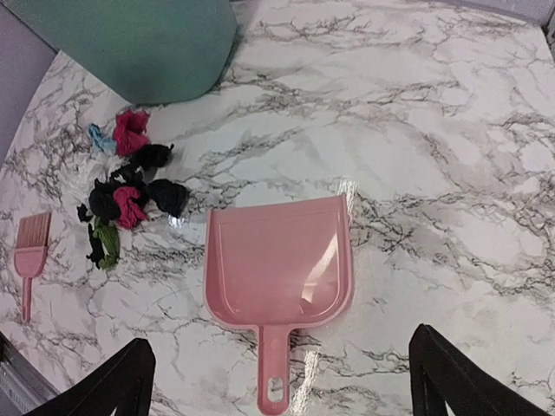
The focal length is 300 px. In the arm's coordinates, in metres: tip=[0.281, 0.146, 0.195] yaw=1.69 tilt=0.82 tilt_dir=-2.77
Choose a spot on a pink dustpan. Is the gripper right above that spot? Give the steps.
Pink dustpan: at (278, 273)
Spot straight below the gripper: (320, 324)
Error right in the image ≈ -0.042 m
Error up in the image ≈ 0.049 m
Image right, in the arm's axes = (cos(yaw), sin(yaw)) = (cos(1.69), sin(1.69)) = (-0.119, 0.993)
Image up, in the arm's axes = (-sin(yaw), cos(yaw)) = (-0.993, -0.119)
Move = error right * image right + error up * image up = -0.042 * (-0.119, 0.993) + 0.049 * (-0.993, -0.119) = (-0.044, -0.048) m
Goal = tip + move = (0.281, 0.146) + (-0.044, -0.048) = (0.237, 0.098) m
Distance to move = sqrt((-0.044)^2 + (-0.048)^2) = 0.065 m
Lined up (within 0.02 m)? 0.065 >= 0.02, so no
